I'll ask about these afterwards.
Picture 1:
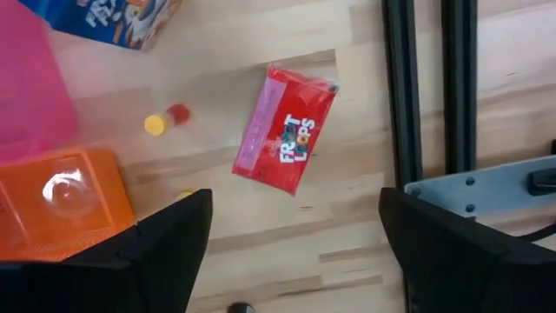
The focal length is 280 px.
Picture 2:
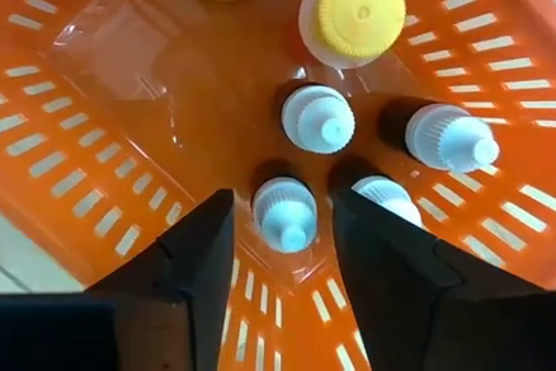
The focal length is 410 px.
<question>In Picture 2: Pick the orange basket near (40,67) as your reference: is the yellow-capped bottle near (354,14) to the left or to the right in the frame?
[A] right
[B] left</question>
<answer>A</answer>
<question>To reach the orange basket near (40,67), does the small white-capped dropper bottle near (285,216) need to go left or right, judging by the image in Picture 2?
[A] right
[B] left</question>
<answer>B</answer>
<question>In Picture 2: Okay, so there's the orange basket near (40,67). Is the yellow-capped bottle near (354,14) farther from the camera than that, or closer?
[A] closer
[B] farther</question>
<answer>A</answer>
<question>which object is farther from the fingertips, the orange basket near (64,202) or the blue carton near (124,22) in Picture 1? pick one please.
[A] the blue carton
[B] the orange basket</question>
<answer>B</answer>
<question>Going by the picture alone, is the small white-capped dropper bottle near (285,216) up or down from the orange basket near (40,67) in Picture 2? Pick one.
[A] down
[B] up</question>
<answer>A</answer>
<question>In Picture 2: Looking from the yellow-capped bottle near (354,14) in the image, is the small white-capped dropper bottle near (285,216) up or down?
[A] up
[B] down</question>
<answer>B</answer>
